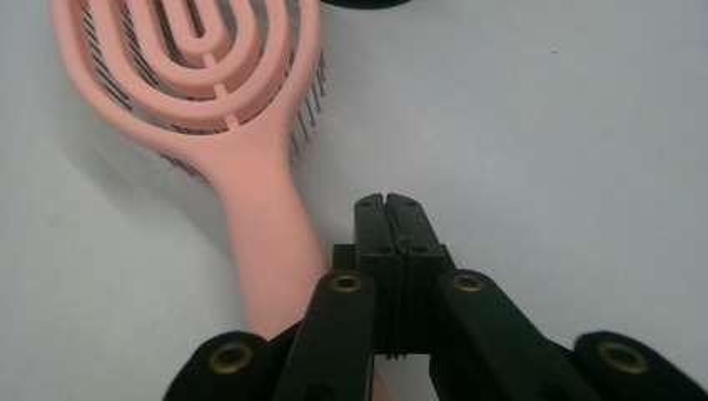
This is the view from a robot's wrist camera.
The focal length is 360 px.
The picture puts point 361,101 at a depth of 5.7 inches.
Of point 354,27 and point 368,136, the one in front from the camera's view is point 368,136.
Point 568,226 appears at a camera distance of 5.0 inches.
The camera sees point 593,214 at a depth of 5.2 inches.
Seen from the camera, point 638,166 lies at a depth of 5.7 inches.
